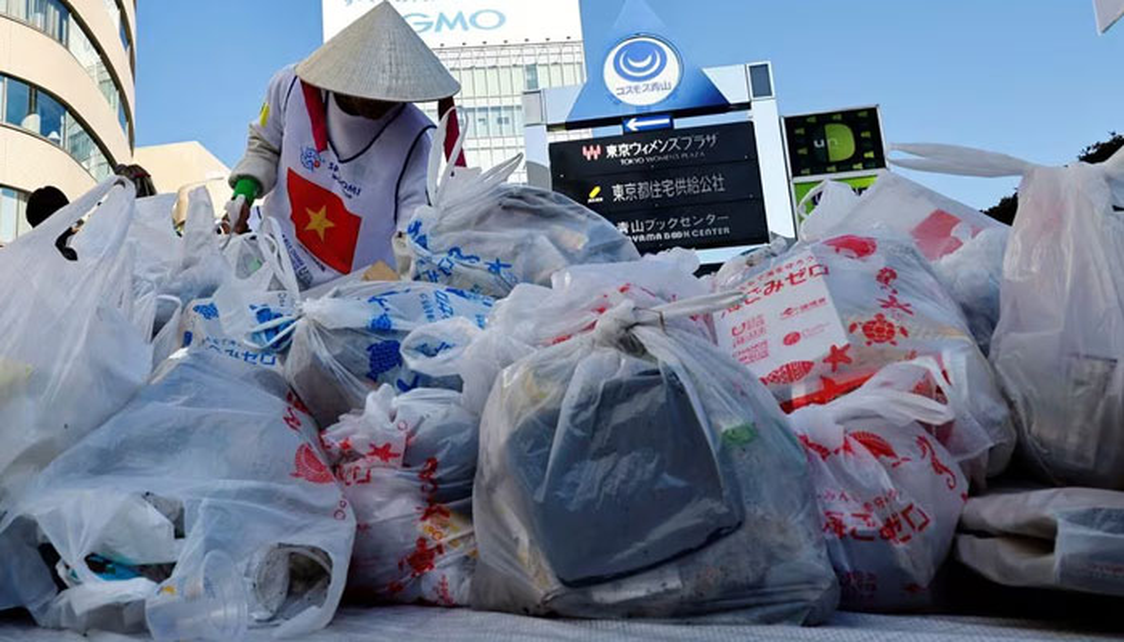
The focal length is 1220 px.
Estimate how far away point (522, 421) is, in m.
1.45
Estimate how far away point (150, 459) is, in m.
1.50
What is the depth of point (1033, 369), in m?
1.56
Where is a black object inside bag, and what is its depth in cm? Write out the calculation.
Position in the image: (622, 479)
Edges: (513, 467), (737, 488)
Size in the image = √((737 − 513)² + (488 − 467)²) = 225 px
True size ≈ 25.7 cm
Depth = focal length × true size / size in the image = 1220 × 25.7 / 225 = 139.4 cm
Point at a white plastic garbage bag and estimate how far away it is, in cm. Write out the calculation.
Position in the image: (643, 482)
Edges: (482, 421), (826, 556)
Size in the image = √((826 − 482)² + (556 − 421)²) = 370 px
True size ≈ 42.4 cm
Depth = focal length × true size / size in the image = 1220 × 42.4 / 370 = 139.8 cm
